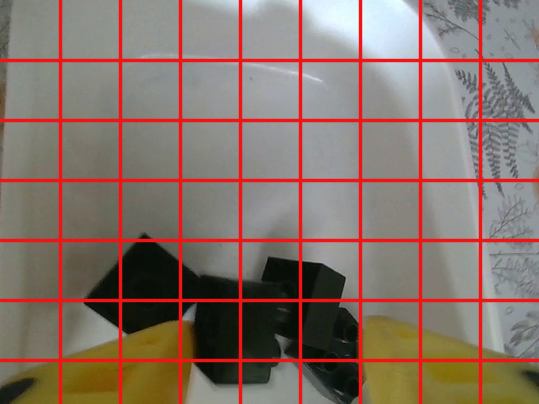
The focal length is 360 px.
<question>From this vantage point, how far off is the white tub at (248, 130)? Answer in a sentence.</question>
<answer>It's 7 inches away.</answer>
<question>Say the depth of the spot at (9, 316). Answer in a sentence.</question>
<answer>It's 3 inches away.</answer>
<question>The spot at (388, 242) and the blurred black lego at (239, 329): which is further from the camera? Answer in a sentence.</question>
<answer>The farther one is the spot at (388, 242).</answer>
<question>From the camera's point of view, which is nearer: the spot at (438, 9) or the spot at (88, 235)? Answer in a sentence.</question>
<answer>The nearer one is the spot at (88, 235).</answer>
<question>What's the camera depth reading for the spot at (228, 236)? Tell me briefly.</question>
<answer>Looks like 7 inches.</answer>
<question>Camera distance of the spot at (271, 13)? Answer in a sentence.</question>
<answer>I'd say 6 inches.</answer>
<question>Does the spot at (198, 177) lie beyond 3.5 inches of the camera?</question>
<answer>yes</answer>
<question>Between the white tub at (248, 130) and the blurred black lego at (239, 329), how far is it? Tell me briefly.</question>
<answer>Around 4 inches.</answer>
